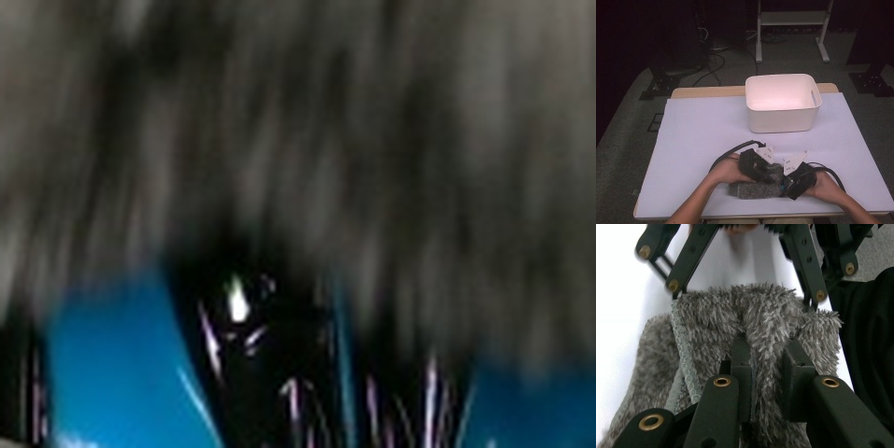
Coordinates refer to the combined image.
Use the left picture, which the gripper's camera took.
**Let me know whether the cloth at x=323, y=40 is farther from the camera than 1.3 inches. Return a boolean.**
true

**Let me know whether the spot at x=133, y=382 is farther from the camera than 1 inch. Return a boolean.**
true

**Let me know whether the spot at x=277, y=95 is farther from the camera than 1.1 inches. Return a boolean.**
true

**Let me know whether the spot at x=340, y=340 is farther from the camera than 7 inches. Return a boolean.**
false

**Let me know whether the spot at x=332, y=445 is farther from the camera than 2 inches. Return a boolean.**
true

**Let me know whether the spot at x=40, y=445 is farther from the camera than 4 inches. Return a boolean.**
false

